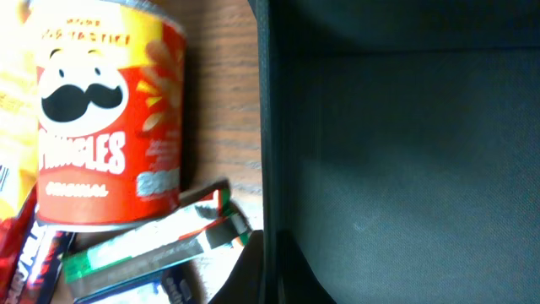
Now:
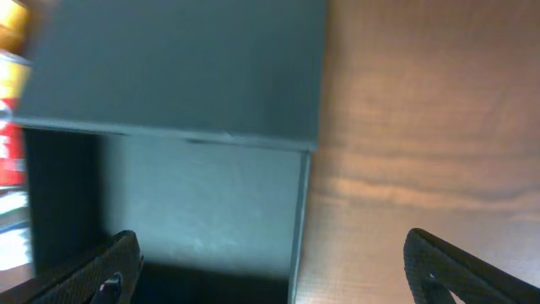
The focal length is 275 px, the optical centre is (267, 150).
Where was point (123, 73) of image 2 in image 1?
out of view
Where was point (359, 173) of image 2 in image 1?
out of view
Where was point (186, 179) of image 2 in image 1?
[383, 198]
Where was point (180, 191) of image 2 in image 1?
[373, 220]
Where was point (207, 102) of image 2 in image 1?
out of view
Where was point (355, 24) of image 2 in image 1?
out of view
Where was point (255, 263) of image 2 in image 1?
out of view
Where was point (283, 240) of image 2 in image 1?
out of view
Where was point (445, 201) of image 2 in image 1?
out of view
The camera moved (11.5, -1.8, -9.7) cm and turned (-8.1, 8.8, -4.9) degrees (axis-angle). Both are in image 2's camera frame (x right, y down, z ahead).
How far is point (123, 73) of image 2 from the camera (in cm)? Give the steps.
In image 1: out of view, so can't triangulate
Depth ≈ 18.2 cm
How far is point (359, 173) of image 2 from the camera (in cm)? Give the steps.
In image 1: out of view, so can't triangulate
Depth ≈ 24.4 cm
